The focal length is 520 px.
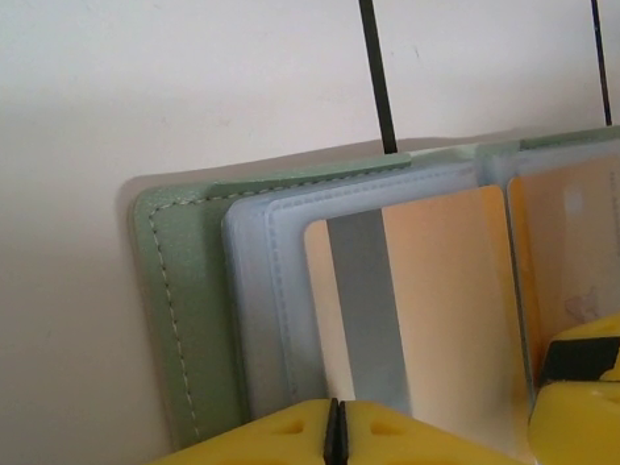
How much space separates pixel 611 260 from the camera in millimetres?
147

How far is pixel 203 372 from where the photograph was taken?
0.088 meters

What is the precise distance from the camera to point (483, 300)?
11.7cm

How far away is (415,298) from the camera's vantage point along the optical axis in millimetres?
106

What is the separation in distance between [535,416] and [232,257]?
70 millimetres

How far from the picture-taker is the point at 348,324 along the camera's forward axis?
3.83 inches

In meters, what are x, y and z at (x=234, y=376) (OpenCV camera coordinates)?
(-0.013, 0.025, 0.091)

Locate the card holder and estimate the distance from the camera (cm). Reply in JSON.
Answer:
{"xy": [161, 311], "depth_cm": 8.5}

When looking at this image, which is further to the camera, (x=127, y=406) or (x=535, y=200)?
(x=535, y=200)

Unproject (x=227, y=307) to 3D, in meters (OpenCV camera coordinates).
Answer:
(-0.014, 0.013, 0.091)

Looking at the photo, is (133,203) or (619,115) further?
(619,115)

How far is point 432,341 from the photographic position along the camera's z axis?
10.8cm

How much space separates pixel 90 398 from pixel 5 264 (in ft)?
0.077

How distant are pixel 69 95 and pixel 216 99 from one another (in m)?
0.024

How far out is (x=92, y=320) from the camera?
3.17 inches

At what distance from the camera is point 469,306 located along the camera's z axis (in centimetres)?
11.4

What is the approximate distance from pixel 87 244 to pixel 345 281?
0.045 meters

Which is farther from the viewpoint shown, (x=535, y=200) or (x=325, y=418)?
(x=535, y=200)
